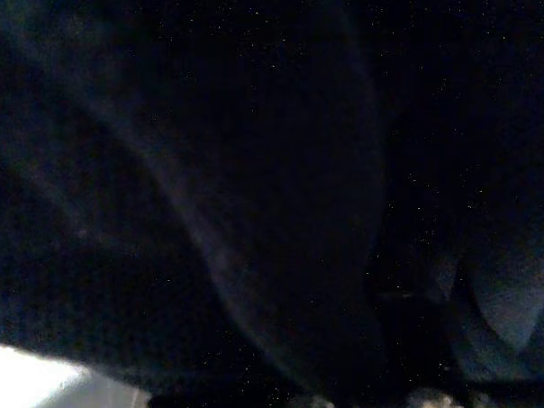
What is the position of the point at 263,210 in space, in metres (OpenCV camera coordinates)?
(-0.001, 0.001, 0.061)

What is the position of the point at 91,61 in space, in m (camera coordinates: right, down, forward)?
(-0.027, -0.021, 0.053)

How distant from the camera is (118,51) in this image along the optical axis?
5.2 centimetres

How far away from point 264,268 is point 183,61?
0.116ft

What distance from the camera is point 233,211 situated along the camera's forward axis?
6.0cm

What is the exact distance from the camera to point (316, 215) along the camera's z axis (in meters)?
0.064

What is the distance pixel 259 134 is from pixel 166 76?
0.017 meters

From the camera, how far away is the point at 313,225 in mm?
64

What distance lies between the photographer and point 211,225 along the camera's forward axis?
0.061m

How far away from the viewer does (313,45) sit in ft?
0.183

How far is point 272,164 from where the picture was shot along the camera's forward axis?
60 millimetres

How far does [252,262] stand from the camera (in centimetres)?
6.2

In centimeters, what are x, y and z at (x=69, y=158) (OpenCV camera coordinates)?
(-3.5, -0.8, 6.3)

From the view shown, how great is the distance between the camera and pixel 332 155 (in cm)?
6.3

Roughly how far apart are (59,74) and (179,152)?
0.071 ft
